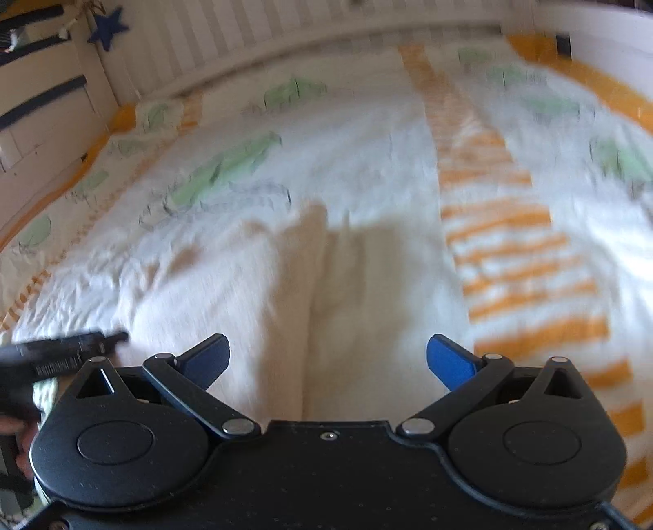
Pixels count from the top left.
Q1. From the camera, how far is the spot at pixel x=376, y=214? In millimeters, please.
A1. 271 mm

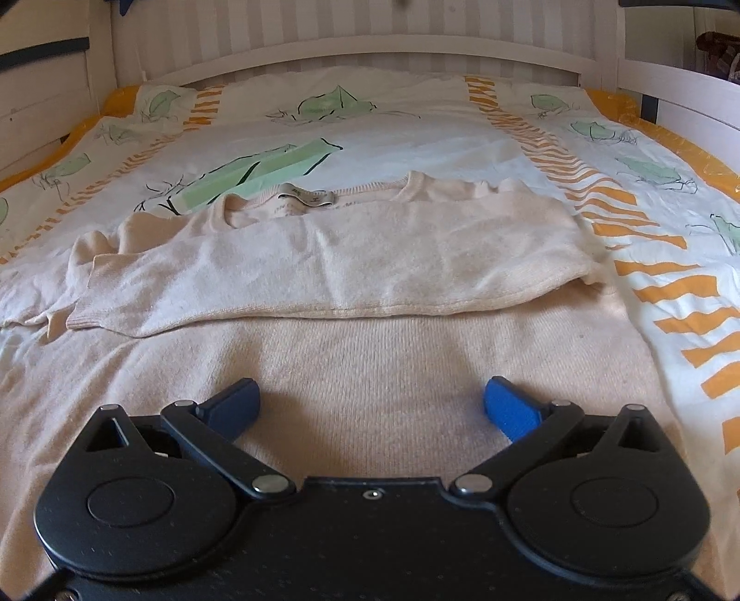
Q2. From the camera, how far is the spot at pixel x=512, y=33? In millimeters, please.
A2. 833 mm

